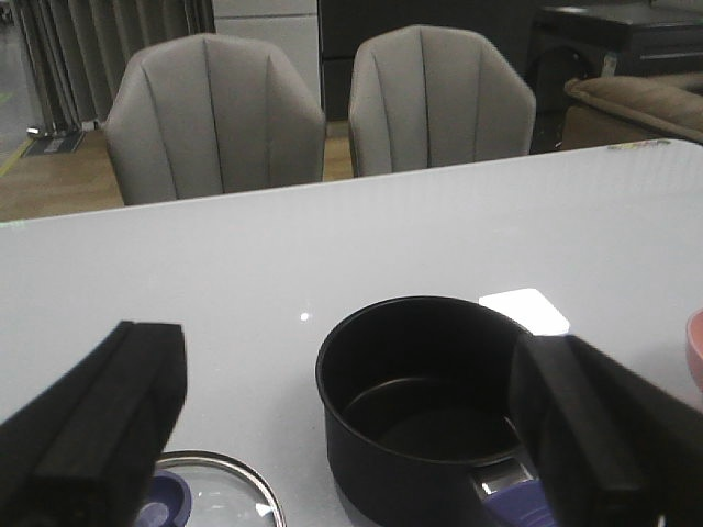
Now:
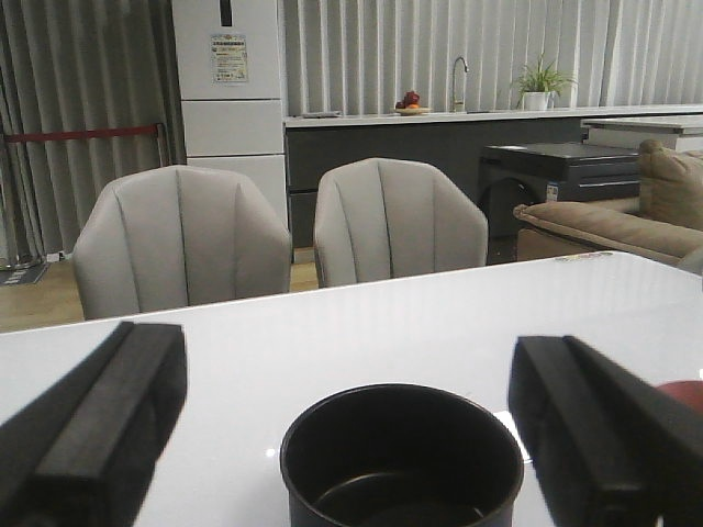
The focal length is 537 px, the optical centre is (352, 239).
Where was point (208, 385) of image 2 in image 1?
[243, 279]
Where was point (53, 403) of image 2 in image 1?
on the gripper
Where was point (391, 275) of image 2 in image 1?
[428, 160]
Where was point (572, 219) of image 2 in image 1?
[629, 97]
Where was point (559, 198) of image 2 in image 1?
[617, 71]
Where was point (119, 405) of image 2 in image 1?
on the gripper
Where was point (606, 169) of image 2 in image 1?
[674, 39]
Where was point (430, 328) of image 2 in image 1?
[467, 225]
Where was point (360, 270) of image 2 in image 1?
[396, 154]
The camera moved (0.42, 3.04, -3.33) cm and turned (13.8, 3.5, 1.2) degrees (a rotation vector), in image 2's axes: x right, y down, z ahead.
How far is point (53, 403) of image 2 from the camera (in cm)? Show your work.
Same point in image 1: it moves with the camera, so can't triangulate
Depth by eye ≈ 8.3 cm
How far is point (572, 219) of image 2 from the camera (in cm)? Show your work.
Same point in image 1: (629, 97)
Lens distortion: small
With the camera's turn undone = (629, 97) rotated by (-13.8, -3.5, -1.2) degrees = (579, 227)
Parallax in y = 227 - 219 = 8 px, too small to triangulate
Depth by eye ≈ 177.8 cm
